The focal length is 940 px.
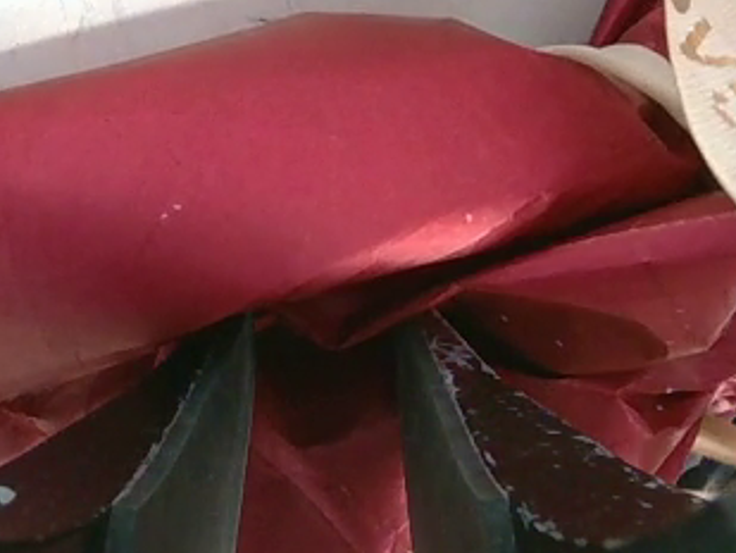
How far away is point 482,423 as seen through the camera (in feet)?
0.311

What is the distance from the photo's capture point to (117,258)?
107 mm

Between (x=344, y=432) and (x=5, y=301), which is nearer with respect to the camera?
(x=5, y=301)

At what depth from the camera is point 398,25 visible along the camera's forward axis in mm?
120

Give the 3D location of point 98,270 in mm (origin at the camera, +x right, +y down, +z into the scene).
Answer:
(-31, 0, 107)

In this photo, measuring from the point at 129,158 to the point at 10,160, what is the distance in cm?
1.3

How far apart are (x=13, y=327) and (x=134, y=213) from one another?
0.020 m

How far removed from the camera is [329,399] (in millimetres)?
144

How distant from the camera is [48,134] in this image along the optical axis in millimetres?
100

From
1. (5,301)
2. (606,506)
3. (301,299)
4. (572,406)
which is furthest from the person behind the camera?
(572,406)

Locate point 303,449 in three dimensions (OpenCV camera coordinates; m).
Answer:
(-0.010, 0.027, 0.145)

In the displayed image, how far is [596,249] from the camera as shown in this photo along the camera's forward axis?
0.127 meters

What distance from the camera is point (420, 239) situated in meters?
0.117

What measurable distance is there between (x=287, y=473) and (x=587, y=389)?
0.163 ft

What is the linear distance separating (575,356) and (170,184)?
7.1 cm

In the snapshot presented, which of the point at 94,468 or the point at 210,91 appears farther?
the point at 210,91

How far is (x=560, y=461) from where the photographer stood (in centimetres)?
8.5

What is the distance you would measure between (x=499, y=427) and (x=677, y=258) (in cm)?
4.8

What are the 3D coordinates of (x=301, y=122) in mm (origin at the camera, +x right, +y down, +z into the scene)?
(-8, -18, 110)

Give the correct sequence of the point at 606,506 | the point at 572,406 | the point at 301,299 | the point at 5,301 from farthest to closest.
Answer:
the point at 572,406, the point at 301,299, the point at 5,301, the point at 606,506

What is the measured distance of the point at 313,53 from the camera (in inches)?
4.45

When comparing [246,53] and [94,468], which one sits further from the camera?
[246,53]

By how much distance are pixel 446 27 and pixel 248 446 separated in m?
0.066
